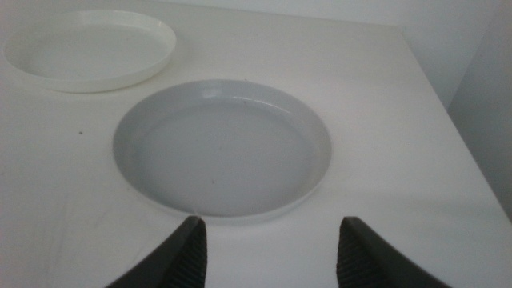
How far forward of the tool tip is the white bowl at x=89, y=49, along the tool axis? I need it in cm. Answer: 35.3 cm
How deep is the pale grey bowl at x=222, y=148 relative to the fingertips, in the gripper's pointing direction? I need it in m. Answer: 0.208 m
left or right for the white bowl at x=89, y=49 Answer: left
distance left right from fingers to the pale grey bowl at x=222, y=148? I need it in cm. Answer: left 3.9 cm
